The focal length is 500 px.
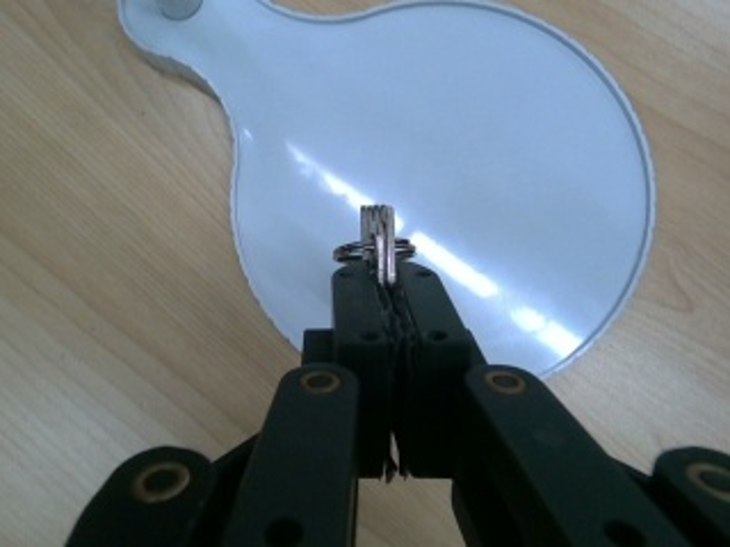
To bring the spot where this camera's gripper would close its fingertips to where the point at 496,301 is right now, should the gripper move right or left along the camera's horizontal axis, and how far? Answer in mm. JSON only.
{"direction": "right", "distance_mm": 48}

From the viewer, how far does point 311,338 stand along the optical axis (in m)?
0.09

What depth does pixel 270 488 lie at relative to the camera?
0.05 m

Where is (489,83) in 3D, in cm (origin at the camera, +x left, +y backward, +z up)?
(-5.2, -21.0, 8.0)

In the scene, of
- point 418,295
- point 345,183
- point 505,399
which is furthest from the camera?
point 345,183

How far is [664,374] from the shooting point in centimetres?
20.2

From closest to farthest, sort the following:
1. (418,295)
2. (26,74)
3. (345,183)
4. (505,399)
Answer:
(505,399)
(418,295)
(345,183)
(26,74)

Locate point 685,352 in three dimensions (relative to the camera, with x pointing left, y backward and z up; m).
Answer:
(-0.127, -0.202, -0.031)

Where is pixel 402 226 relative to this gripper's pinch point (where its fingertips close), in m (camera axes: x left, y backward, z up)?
(-0.012, -0.090, 0.025)

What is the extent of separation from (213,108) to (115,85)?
0.165 feet

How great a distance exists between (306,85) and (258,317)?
0.10 metres

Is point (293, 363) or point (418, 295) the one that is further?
point (293, 363)

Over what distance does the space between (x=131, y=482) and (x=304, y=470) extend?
0.064ft

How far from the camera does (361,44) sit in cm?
21.4

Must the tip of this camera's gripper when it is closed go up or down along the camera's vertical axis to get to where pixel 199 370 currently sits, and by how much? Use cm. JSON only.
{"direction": "down", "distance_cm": 3.5}

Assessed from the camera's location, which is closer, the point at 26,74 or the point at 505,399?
the point at 505,399

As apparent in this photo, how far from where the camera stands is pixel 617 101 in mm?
204

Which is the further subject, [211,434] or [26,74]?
[26,74]

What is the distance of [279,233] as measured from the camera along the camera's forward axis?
20.3cm

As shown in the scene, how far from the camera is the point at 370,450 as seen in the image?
3.21 inches

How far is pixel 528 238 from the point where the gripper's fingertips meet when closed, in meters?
0.11

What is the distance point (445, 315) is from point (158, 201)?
17.5 centimetres

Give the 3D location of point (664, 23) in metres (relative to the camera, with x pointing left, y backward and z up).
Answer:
(-0.129, -0.219, 0.108)

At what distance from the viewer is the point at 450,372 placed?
0.08m

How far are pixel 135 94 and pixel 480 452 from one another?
0.23 m

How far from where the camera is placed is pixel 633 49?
0.716ft

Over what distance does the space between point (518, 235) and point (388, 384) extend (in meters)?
0.14
